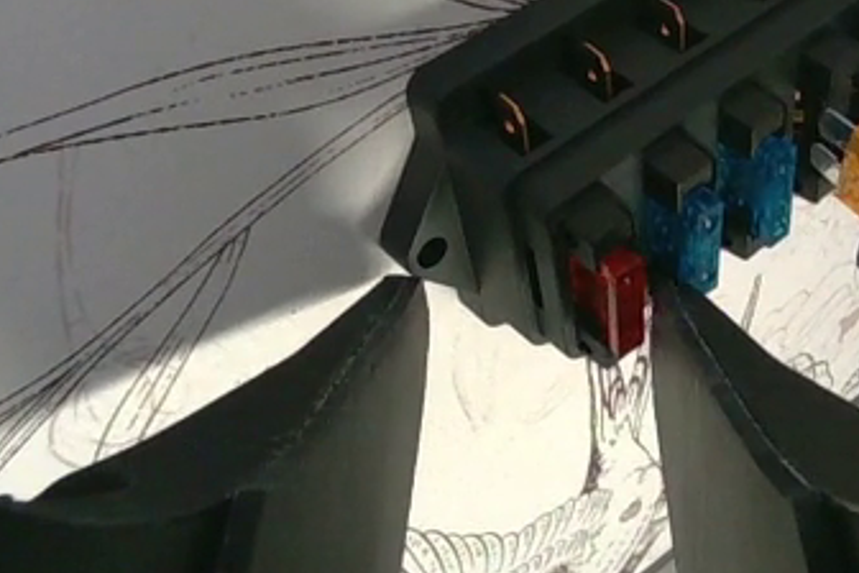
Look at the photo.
With respect to the fingers, the fuse box @ column 699, row 111 is located on the right.
